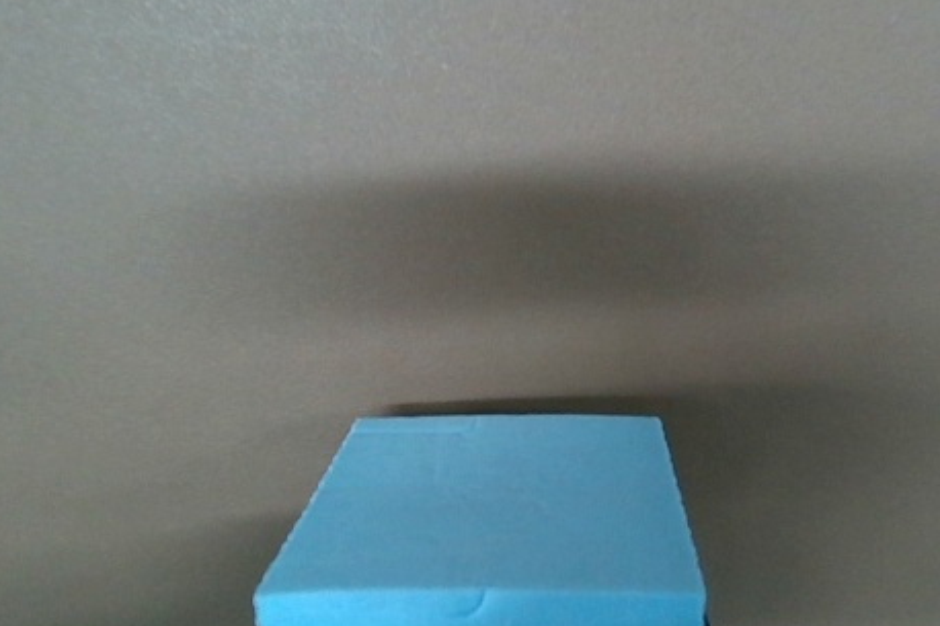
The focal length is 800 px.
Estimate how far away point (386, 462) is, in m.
0.144
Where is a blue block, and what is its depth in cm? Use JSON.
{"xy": [481, 602], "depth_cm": 10.9}
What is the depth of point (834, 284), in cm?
18.4
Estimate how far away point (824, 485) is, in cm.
19.8
